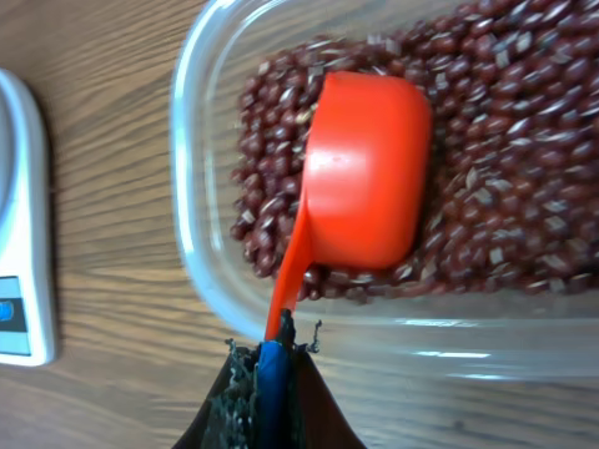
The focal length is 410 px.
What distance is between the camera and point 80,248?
0.26 metres

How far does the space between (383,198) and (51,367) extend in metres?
0.28

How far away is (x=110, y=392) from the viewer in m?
0.25

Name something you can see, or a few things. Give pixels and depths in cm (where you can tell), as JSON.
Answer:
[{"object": "clear tub", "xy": [199, 225]}, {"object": "orange scoop", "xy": [367, 168], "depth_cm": 11.2}]

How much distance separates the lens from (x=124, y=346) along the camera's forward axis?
24.3cm

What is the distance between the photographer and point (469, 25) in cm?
12.5

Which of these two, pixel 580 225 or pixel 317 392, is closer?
pixel 317 392

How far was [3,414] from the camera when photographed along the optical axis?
0.30m

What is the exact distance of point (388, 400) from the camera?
17.2 cm

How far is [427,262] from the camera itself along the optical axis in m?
0.13

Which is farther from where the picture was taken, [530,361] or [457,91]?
[530,361]

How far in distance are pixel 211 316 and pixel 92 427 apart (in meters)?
0.12

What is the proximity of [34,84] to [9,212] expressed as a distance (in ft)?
0.34

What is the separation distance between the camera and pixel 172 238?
0.23 meters

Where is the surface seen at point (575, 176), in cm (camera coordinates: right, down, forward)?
(7.5, -1.3, 11.2)

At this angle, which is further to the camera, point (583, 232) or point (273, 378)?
point (583, 232)

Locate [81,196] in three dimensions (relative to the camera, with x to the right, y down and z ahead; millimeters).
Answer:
(-146, -19, 265)

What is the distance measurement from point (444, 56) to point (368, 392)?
0.442ft
